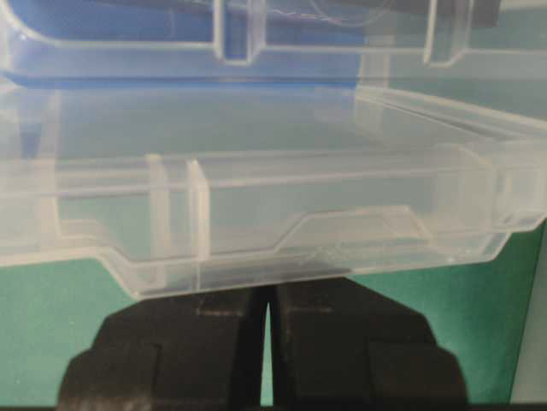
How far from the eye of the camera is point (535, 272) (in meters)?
0.35

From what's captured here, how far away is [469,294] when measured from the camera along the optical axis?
0.35m

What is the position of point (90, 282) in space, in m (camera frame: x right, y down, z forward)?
(-0.094, 0.036, 0.290)

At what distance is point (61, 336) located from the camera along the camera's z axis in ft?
0.96

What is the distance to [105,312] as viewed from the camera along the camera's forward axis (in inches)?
11.64

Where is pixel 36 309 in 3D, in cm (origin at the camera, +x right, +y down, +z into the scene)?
(-12.0, 4.9, 28.5)

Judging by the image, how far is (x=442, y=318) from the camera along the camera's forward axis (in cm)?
34.5

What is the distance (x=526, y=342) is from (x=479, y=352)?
0.03m

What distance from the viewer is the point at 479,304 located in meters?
0.35

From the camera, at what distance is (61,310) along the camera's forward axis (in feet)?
0.95

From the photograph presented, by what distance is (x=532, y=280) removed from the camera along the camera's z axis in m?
0.35

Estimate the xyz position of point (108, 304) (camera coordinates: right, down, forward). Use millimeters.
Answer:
(-86, 48, 295)

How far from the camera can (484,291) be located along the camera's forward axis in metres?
0.35

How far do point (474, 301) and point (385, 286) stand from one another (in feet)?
0.22
